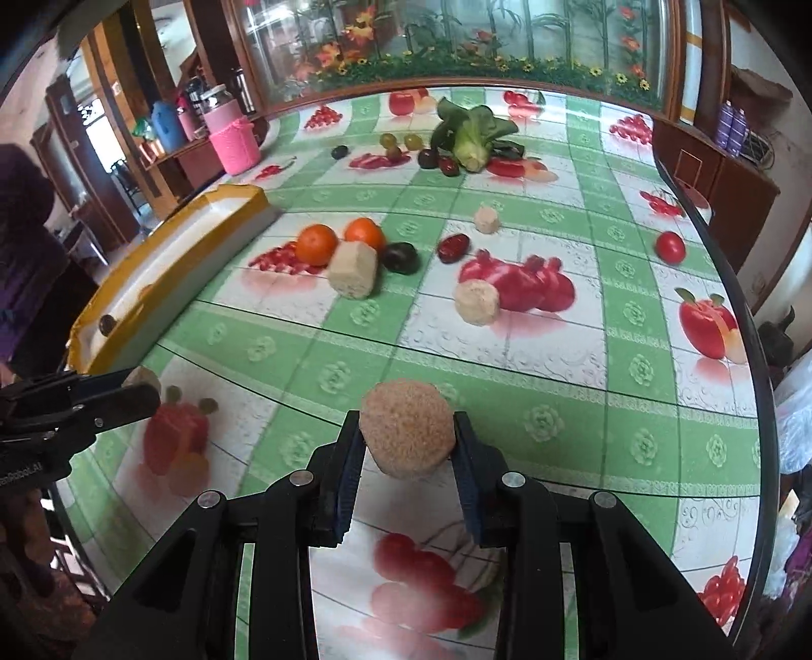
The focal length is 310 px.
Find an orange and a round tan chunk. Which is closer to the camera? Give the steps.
Orange: at (317, 241), depth ≈ 23.1 cm
Round tan chunk: at (407, 420), depth ≈ 10.2 cm
Compare the depths: 10.2 < 23.1
Closer to the camera: round tan chunk
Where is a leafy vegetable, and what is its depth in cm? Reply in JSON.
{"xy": [469, 134], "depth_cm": 30.2}
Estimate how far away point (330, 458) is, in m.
0.088
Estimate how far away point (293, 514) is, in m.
0.064
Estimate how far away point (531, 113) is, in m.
0.372
